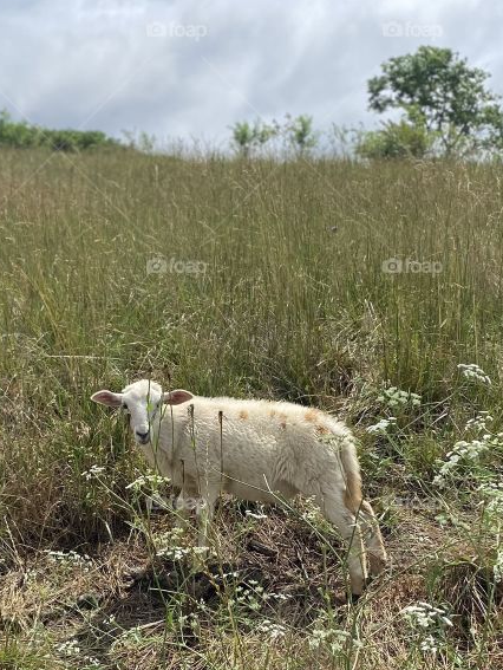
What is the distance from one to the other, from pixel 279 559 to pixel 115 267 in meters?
2.41

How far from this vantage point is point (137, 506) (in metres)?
4.01

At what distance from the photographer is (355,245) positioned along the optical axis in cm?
589

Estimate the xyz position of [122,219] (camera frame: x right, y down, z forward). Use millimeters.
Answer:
(-973, -853, 6741)

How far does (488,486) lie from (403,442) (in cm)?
89

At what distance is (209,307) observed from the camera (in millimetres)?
5343

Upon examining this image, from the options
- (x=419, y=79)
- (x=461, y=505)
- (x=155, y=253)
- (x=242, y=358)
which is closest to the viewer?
(x=461, y=505)

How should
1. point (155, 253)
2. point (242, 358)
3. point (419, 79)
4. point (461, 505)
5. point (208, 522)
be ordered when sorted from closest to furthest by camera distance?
point (208, 522), point (461, 505), point (242, 358), point (155, 253), point (419, 79)

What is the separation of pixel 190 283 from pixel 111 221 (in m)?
1.36

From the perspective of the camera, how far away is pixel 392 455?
457 cm

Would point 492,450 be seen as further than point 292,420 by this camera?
Yes

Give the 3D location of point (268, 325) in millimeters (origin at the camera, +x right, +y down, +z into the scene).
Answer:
(91, -47, 5290)

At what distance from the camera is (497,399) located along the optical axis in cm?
474

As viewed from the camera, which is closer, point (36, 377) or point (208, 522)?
point (208, 522)

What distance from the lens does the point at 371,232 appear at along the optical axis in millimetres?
5992

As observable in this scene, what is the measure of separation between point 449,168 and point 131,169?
3352mm

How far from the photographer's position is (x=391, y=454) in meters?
4.56

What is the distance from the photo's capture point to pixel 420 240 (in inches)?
233

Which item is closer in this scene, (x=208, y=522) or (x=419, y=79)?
(x=208, y=522)

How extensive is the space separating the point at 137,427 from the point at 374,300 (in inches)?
95.6

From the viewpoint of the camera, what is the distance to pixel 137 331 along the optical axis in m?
5.12

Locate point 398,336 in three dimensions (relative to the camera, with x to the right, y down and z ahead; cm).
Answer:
(80, 2, 513)

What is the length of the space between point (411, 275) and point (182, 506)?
2.61 meters
